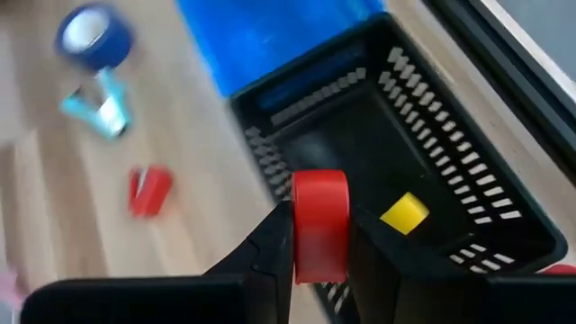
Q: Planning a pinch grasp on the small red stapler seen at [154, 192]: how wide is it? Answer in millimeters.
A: About 29 millimeters.
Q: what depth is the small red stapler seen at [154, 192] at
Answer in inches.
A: About 8.8 inches.
